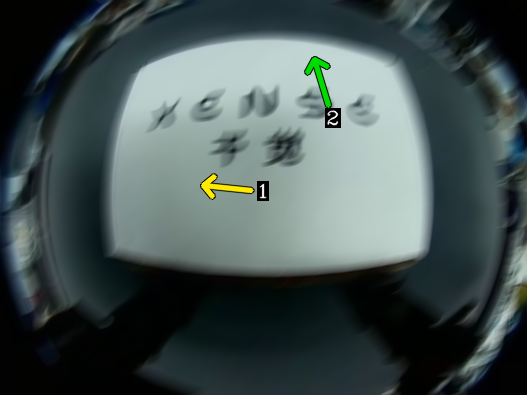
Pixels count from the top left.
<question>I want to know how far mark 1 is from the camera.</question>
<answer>7.8 cm or so.</answer>
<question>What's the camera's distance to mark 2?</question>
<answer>Looks like 7.8 cm.</answer>
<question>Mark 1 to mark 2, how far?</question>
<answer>About 10.1 cm apart.</answer>
